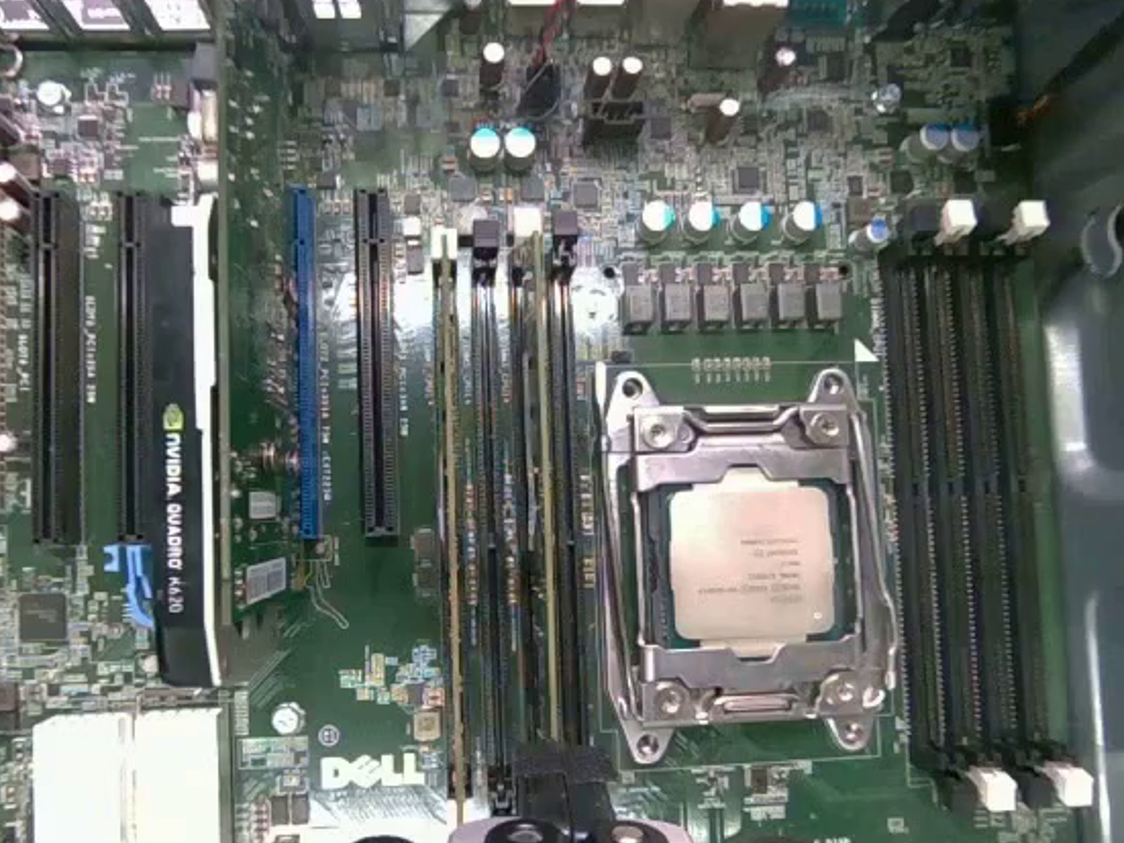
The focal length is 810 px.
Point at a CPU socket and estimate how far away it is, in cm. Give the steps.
Position in the image: (741, 566)
Edges: (599, 565), (883, 553)
Apparent size = √((883 − 599)² + (565 − 553)²) = 284 px
Actual size ≈ 7.6 cm
Distance = focal length × actual size ÷ apparent size = 810 × 7.6 ÷ 284 = 21.7 cm
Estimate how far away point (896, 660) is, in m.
0.218
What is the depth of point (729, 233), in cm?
22.3
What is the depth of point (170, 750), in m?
0.196
